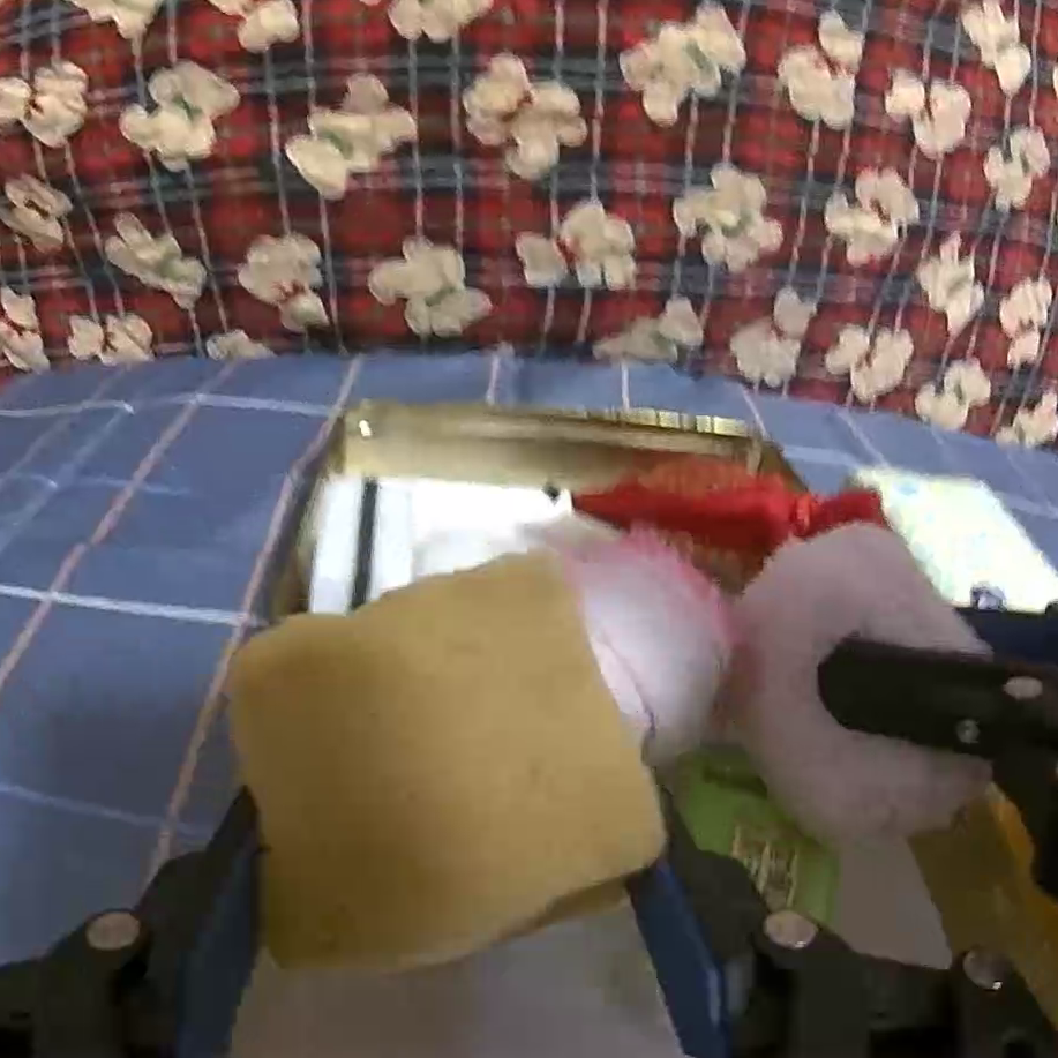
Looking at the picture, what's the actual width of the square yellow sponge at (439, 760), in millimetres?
~56 mm
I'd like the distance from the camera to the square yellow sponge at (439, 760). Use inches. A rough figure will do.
~4 in
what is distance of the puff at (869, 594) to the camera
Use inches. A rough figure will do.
~5 in
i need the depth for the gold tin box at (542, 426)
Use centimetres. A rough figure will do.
~30 cm
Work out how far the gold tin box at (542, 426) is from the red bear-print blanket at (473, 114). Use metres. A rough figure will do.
~0.21 m
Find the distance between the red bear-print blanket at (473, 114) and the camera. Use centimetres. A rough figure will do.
~33 cm
